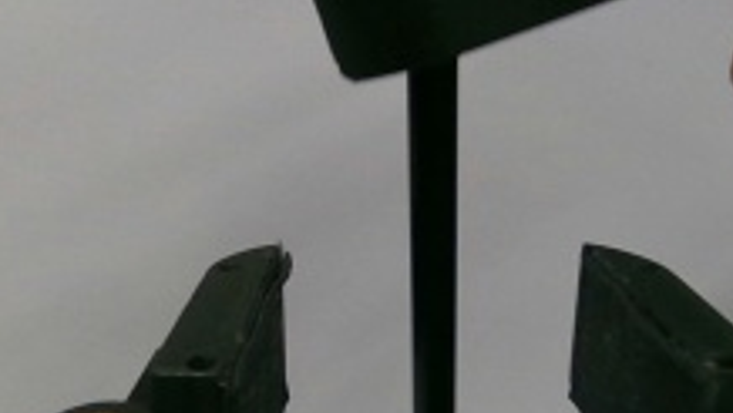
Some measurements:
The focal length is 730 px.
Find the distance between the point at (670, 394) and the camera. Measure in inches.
3.0 inches
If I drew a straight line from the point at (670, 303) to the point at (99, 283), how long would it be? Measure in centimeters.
19.9 centimeters
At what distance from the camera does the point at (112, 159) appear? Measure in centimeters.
28.3 centimeters
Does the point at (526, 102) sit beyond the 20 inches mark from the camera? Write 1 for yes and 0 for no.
0
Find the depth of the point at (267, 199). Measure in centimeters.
26.8 centimeters
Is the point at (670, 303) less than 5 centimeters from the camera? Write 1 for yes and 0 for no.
0
